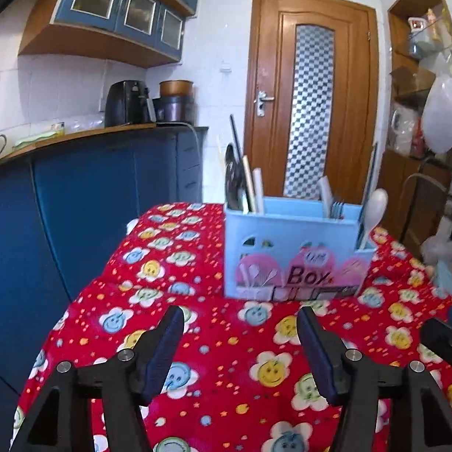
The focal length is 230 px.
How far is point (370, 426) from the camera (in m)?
0.04
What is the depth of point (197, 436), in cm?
12.6
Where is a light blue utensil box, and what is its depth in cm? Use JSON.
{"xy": [285, 253], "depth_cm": 24.0}
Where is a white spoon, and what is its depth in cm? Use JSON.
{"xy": [379, 198], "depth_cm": 25.7}
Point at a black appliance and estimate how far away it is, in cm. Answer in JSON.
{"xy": [129, 106], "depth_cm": 86.5}
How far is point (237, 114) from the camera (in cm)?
132.7
